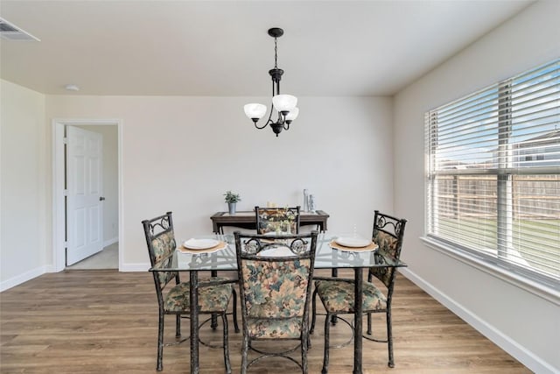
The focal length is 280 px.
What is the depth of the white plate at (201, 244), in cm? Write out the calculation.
Edge pixels: (183, 243), (219, 244)
Actual size ≈ 28.5 cm
Size in the image = √((219 − 183)² + (244 − 243)²) = 36 px
Depth = focal length × actual size / size in the image = 280 × 28.5 / 36 = 221.7 cm
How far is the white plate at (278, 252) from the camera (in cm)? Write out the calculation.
Edge pixels: (256, 255), (295, 254)
Actual size ≈ 27.1 cm
Size in the image = √((295 − 256)² + (255 − 254)²) = 39 px
Depth = focal length × actual size / size in the image = 280 × 27.1 / 39 = 194.6 cm
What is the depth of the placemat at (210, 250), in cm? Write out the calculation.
Edge pixels: (179, 250), (228, 246)
Actual size ≈ 37.3 cm
Size in the image = √((228 − 179)² + (250 − 246)²) = 49 px
Depth = focal length × actual size / size in the image = 280 × 37.3 / 49 = 213.1 cm
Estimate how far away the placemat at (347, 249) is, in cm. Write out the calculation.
Edge pixels: (329, 246), (378, 247)
Actual size ≈ 36.3 cm
Size in the image = √((378 − 329)² + (247 − 246)²) = 49 px
Depth = focal length × actual size / size in the image = 280 × 36.3 / 49 = 207.4 cm
